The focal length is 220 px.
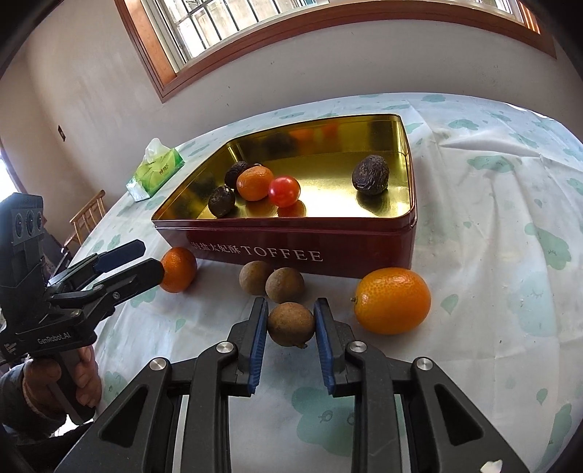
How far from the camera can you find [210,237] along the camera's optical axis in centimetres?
16.8

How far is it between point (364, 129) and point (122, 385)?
1.191 ft

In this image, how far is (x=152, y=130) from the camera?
2.902 feet

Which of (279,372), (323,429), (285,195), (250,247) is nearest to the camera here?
(323,429)

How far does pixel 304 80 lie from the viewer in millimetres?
548

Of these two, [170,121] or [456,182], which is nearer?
[456,182]

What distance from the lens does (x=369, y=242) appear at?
11.3 centimetres

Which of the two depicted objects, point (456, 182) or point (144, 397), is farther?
point (456, 182)

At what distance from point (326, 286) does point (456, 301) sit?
0.278 ft

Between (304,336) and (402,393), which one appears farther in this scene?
(304,336)

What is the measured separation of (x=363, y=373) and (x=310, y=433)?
0.059m

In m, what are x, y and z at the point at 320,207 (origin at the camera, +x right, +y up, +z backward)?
(0.028, 0.037, -0.202)

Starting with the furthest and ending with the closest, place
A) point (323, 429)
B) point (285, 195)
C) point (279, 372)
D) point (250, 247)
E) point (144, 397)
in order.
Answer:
1. point (285, 195)
2. point (250, 247)
3. point (279, 372)
4. point (323, 429)
5. point (144, 397)

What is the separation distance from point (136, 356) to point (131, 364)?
10mm

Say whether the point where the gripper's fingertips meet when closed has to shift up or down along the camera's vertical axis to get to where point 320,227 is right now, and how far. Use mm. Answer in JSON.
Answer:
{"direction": "up", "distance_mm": 47}

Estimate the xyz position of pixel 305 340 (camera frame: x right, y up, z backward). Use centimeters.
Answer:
(0.8, -4.7, -10.8)

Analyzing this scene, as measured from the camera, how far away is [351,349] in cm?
7.4

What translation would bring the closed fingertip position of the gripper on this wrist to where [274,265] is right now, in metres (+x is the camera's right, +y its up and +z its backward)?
(-0.013, 0.023, -0.035)

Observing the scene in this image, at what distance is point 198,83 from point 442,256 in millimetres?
939

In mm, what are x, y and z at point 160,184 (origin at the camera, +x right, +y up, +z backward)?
(-295, 144, -433)

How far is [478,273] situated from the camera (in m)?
0.105

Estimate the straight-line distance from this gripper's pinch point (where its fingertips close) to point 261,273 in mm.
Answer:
33

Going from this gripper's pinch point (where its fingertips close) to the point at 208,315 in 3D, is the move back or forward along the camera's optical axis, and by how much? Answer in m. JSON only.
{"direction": "forward", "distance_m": 0.029}

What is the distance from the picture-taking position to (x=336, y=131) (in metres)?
0.237

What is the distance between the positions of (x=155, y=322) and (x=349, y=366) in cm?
17.9

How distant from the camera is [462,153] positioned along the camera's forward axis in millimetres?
190

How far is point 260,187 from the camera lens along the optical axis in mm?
227
